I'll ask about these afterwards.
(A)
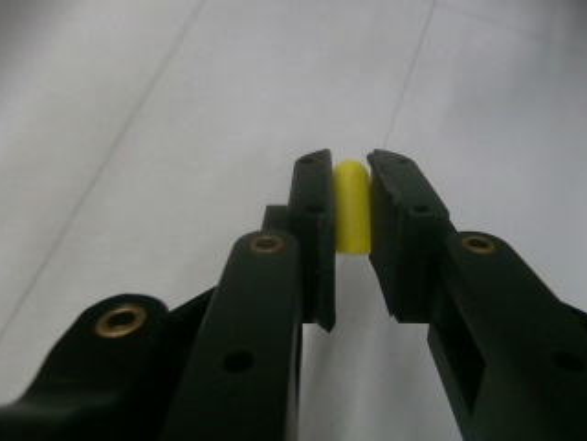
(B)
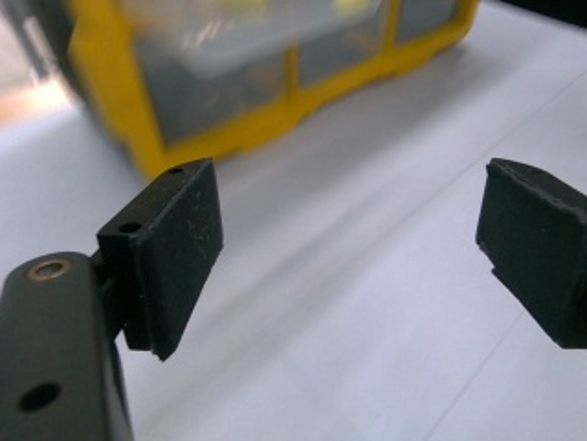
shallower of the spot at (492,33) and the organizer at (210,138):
the organizer at (210,138)
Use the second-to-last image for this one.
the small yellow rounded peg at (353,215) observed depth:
0.101 m
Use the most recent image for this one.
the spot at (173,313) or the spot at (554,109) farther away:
the spot at (554,109)
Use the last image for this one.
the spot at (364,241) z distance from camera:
0.251 m
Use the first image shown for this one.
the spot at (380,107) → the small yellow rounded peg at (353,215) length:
0.073 m
